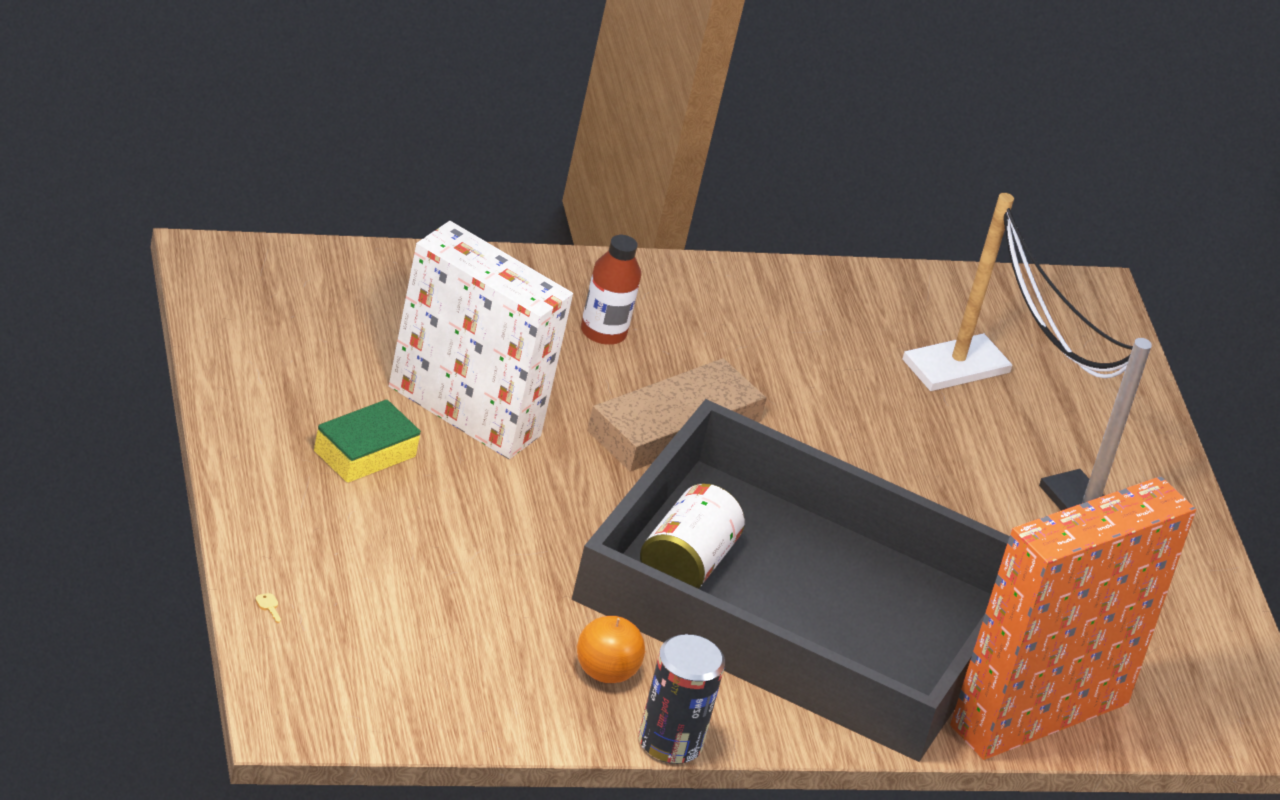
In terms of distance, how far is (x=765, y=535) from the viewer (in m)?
4.735

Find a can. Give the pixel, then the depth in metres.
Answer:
(695,534), 4.601 metres

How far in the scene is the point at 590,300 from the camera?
4.924m

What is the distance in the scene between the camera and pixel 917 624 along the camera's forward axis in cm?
466.9

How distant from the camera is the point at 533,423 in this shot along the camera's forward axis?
476.3cm

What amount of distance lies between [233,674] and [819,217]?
2.477 m

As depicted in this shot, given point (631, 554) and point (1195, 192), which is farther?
point (1195, 192)

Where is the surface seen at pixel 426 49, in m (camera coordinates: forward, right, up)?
(6.887, -0.331, 0.543)

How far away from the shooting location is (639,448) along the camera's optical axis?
4763mm

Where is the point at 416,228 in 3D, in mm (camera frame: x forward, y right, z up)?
(6526, -328, 252)

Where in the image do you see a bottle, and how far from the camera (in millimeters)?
(612, 293), 4899 millimeters

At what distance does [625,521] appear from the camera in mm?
4617

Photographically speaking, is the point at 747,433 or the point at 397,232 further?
the point at 397,232

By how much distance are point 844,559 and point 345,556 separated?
54.0 centimetres

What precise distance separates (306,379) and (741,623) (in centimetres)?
59.7

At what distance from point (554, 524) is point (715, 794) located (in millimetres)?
1106

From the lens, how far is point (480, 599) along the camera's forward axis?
180.10 inches

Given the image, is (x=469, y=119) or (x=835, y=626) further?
(x=469, y=119)

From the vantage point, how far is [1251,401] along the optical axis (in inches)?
259.11
